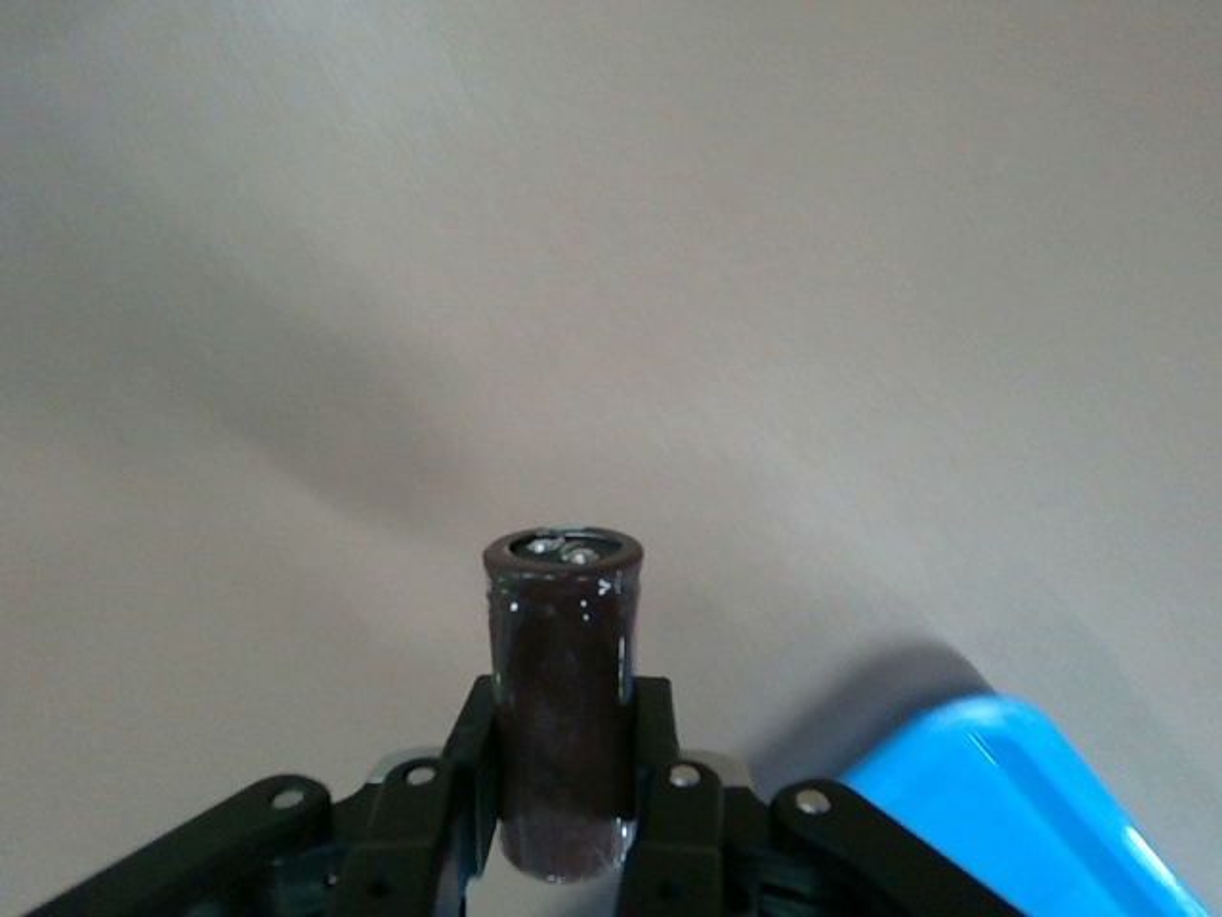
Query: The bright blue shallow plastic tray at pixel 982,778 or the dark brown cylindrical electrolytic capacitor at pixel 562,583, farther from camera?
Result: The bright blue shallow plastic tray.
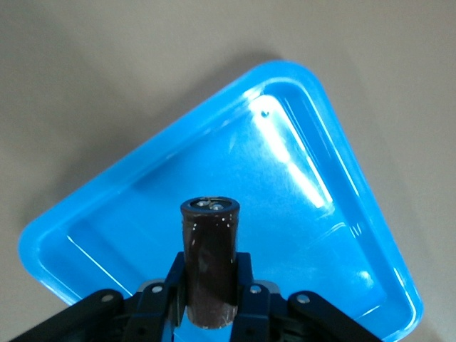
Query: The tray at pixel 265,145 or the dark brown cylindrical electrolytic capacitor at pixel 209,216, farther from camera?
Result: The tray.
